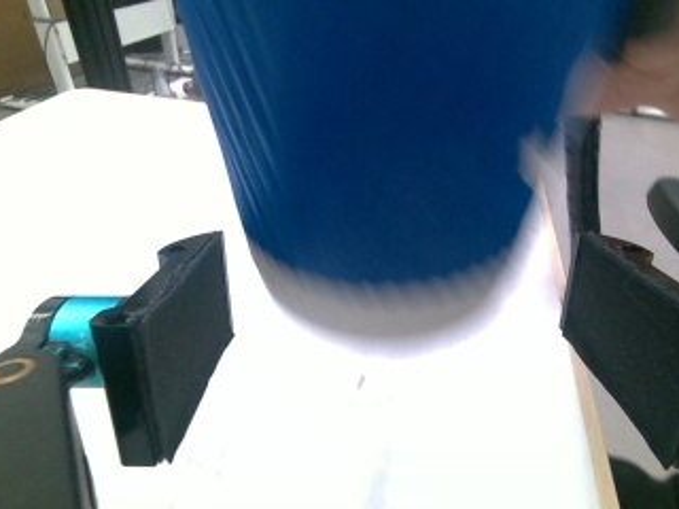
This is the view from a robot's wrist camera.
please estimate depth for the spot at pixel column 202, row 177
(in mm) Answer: roughly 408 mm
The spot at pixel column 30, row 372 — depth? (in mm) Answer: roughly 63 mm
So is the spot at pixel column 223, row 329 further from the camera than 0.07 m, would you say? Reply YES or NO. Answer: YES
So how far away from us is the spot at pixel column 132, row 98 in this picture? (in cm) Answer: roughly 56 cm
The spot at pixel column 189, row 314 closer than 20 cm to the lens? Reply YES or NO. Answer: YES
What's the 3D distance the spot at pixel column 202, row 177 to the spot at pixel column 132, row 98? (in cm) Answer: roughly 23 cm
